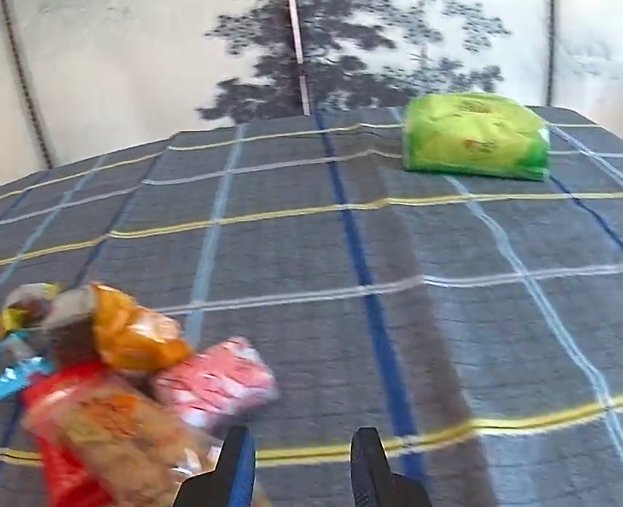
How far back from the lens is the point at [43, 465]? Looks like 0.16 m.
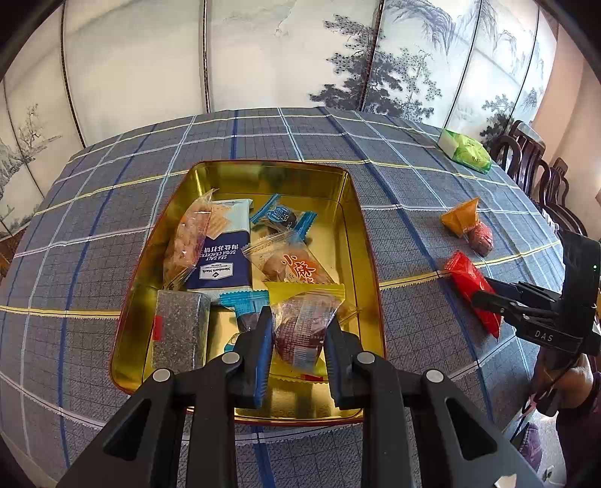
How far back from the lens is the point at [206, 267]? Looks like 0.19 m.
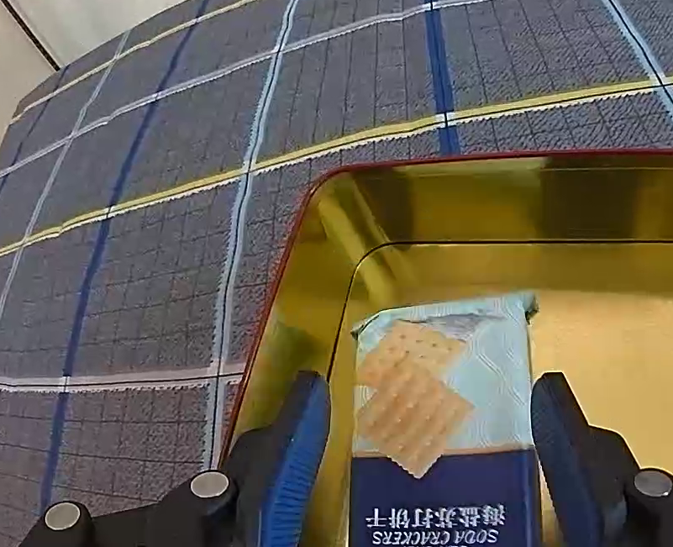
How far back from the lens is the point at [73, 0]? Looks like 0.60 m.
